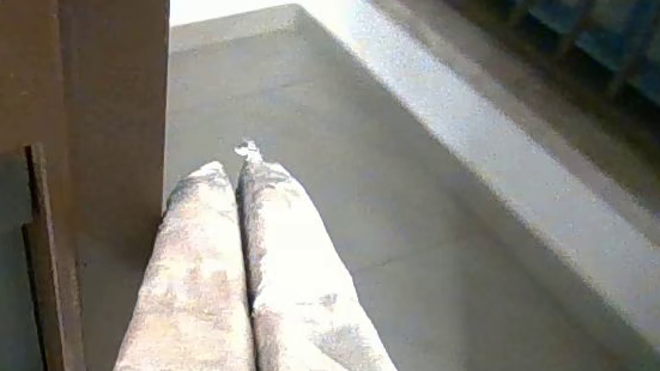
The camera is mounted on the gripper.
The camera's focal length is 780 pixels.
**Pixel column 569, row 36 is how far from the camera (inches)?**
That's 59.9 in.

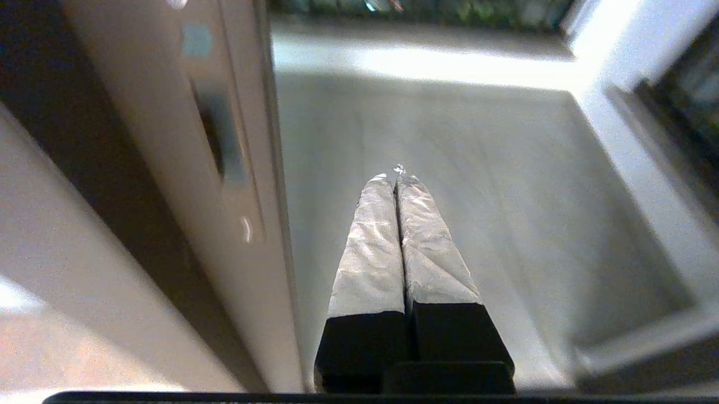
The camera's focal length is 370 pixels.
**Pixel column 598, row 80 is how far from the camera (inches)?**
That's 67.1 in.

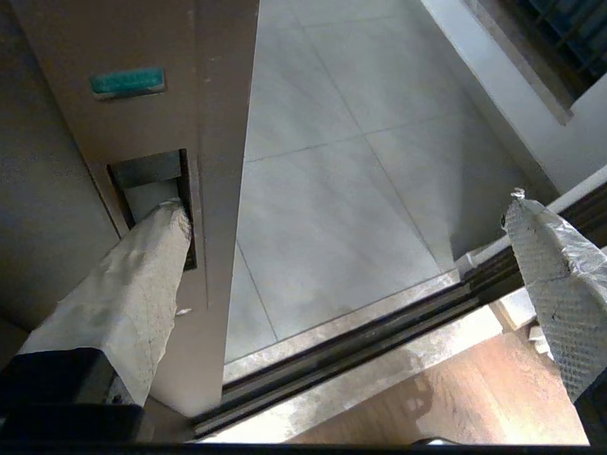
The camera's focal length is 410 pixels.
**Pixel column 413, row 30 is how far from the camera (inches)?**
That's 71.0 in.

